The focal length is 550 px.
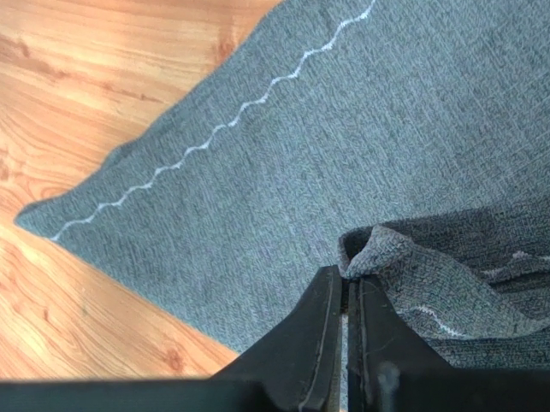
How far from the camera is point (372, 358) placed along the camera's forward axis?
0.276ft

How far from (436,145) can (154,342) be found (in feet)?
0.662

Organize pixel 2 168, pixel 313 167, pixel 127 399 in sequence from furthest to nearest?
1. pixel 2 168
2. pixel 313 167
3. pixel 127 399

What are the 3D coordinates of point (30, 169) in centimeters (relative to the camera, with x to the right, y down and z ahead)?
(-17.7, -2.6, 42.9)

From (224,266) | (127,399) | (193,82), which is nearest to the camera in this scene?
(127,399)

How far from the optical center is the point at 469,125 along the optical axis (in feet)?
0.711

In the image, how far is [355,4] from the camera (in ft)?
0.834

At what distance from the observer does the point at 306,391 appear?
72mm

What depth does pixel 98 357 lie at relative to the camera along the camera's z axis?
1.187 feet

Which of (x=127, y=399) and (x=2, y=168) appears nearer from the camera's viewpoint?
(x=127, y=399)

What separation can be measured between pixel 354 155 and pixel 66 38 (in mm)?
260

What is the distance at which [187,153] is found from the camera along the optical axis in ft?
1.048

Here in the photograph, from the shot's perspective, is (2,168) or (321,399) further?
(2,168)

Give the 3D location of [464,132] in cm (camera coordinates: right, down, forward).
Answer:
(7.7, -3.0, 21.7)

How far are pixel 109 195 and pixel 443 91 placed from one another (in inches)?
8.53

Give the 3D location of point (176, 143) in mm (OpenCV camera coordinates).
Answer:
(-55, -36, 325)

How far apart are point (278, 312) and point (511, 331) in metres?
0.120

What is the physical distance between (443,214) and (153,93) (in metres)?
0.202

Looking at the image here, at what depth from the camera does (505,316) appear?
0.175 metres

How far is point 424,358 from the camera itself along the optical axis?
8.2cm

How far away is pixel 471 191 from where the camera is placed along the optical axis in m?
0.213

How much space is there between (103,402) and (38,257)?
41.0cm

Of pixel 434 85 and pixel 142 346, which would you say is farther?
pixel 142 346
